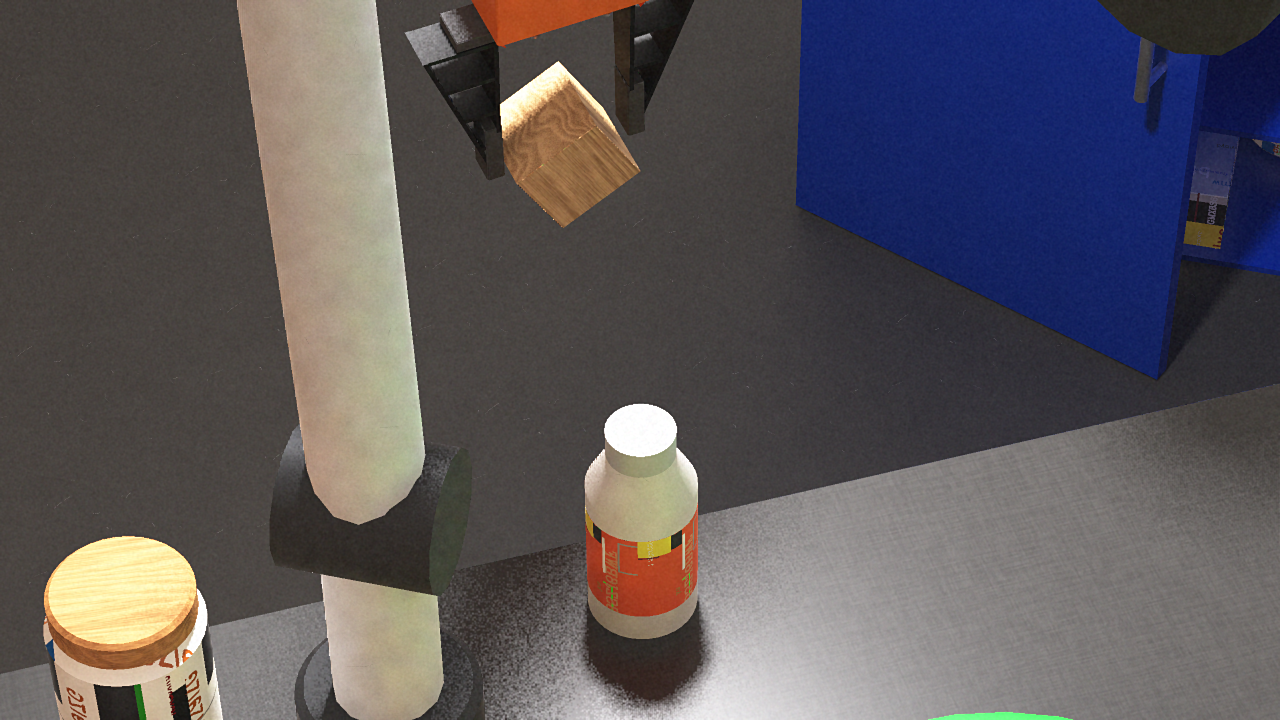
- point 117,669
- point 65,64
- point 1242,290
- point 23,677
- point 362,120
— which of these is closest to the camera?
point 362,120

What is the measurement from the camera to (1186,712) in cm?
149.9

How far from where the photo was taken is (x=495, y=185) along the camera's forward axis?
2.97 m

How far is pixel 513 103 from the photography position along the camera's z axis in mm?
1617

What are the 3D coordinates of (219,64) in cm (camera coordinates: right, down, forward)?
(-36.6, -25.7, 308.2)

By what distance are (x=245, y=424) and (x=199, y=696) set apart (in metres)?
1.39

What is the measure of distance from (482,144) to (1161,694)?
1.274ft

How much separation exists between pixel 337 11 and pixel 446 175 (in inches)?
71.44

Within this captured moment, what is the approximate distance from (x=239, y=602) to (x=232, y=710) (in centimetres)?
115.1

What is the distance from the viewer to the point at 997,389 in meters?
2.80

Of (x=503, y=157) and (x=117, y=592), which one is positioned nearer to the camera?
(x=117, y=592)

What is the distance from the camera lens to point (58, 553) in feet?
8.81

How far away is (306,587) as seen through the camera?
2658 millimetres

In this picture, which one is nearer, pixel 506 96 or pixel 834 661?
pixel 834 661

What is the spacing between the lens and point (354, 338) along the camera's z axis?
128.3cm

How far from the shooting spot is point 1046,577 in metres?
1.55

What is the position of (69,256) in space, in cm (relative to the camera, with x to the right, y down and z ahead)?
(-47.0, -8.5, 291.3)
